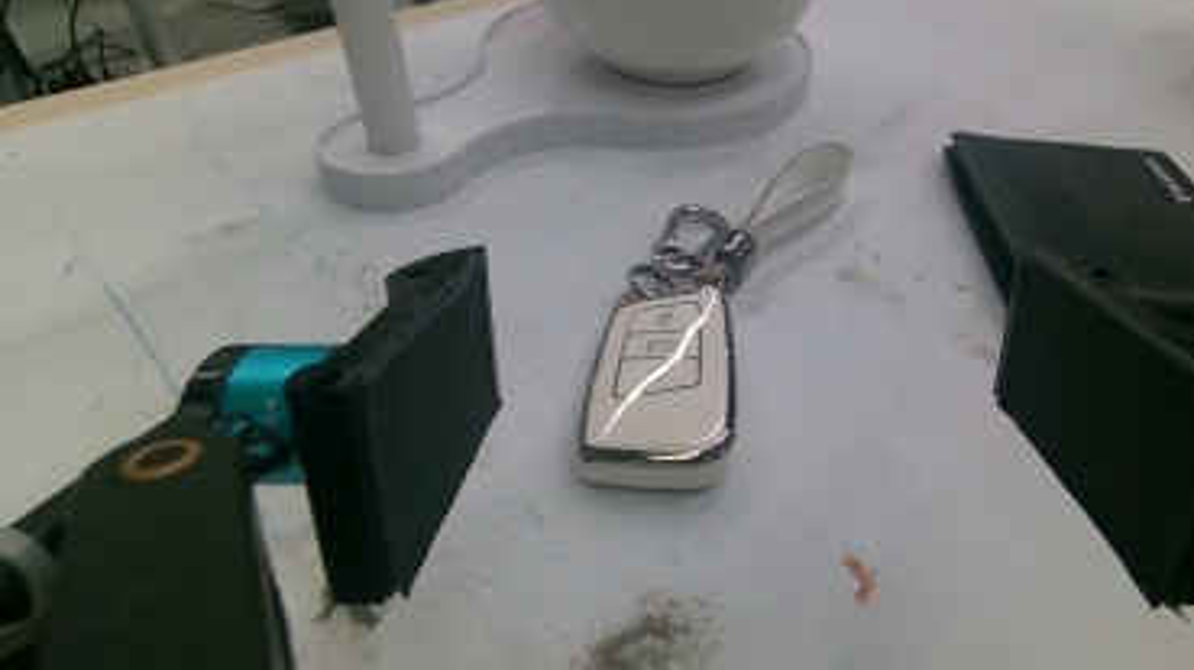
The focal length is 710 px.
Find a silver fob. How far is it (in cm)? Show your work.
Location: (658, 406)
Opposite edges: (590, 386), (732, 386)
Size in the image = 732 − 590 = 142 px
Actual size ≈ 3.8 cm
Distance = focal length × actual size ÷ size in the image = 710 × 3.8 ÷ 142 = 19.0 cm
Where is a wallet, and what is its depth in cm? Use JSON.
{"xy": [1098, 205], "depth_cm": 26.6}
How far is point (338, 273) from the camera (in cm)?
23.4
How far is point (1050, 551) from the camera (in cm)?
17.2
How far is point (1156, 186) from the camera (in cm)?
28.1
